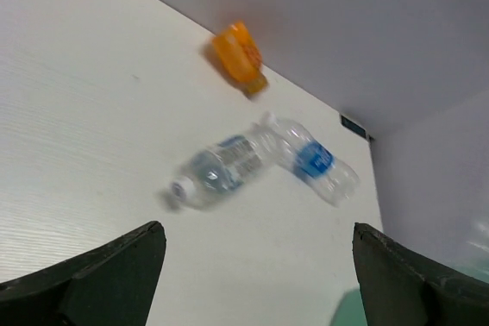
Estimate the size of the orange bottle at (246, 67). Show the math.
Physical size: about 11.1 cm
Edge pixels: (225, 30), (260, 90)
Size in pixels = sqrt((260 - 225)^2 + (90 - 30)^2) = 69 px
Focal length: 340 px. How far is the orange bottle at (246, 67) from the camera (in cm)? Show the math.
Depth = focal length * physical size / size in pixels = 340 * 11.1 / 69 = 54.7 cm
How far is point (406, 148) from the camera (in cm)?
85.2
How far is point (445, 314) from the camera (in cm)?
7.0
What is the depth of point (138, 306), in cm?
12.0
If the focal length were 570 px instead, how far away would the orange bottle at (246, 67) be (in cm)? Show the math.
Depth = focal length * physical size / size in pixels = 570 * 11.1 / 69 = 91.7 cm
